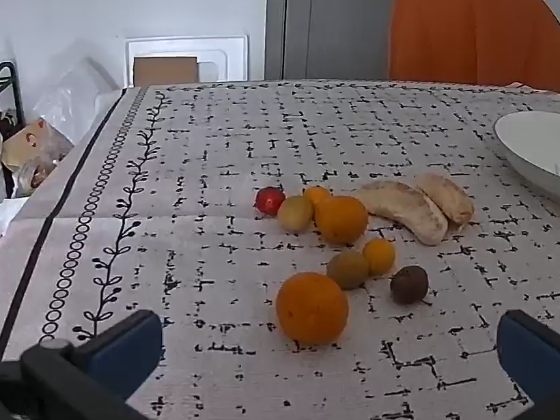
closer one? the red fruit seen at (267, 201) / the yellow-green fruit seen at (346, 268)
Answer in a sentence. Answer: Between the red fruit seen at (267, 201) and the yellow-green fruit seen at (346, 268), the one more in the foreground is the yellow-green fruit.
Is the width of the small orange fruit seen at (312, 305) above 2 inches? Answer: No
